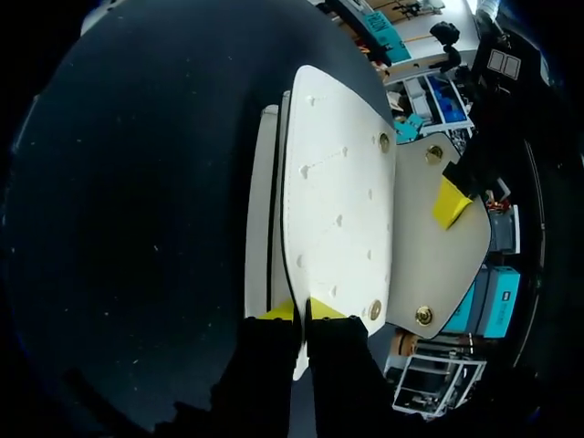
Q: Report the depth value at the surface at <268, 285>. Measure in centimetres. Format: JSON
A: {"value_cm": 11.7}
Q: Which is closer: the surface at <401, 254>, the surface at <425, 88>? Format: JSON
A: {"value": "surface at <401, 254>"}
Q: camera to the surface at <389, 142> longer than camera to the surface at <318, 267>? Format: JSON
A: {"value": true}
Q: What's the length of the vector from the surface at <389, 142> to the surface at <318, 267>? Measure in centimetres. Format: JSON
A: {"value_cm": 14.8}
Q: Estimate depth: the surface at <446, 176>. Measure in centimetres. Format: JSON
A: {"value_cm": 10.8}
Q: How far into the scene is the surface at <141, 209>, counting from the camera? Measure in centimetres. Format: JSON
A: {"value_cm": 9.0}
